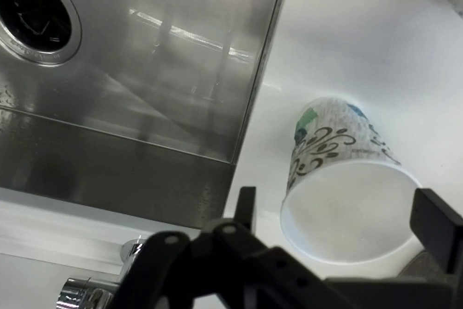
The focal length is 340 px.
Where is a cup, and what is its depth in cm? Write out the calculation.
Location: (347, 235)
Endpoints: (340, 263), (365, 116)
Size in the image = sqrt((365 - 340)**2 + (263 - 116)**2) = 149 px
Real size ~ 10.3 cm
Depth = focal length * real size / size in the image = 340 * 10.3 / 149 = 23.5 cm
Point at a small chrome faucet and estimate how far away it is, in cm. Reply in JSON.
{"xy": [88, 293], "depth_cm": 21.1}
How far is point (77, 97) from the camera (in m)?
0.481
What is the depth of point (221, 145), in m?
0.518
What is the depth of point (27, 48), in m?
0.448
